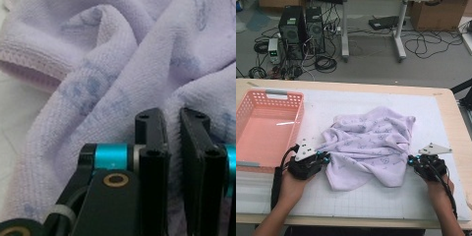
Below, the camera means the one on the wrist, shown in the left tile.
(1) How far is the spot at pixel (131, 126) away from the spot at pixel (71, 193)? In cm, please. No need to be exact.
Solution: About 4cm
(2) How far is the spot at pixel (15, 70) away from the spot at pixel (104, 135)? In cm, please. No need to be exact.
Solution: About 6cm
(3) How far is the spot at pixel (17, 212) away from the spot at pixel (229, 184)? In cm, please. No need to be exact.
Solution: About 6cm
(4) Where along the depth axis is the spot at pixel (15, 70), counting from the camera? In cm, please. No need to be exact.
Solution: About 14cm
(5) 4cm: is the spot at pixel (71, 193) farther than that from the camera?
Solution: Yes
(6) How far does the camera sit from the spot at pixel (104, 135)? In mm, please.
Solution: About 102mm
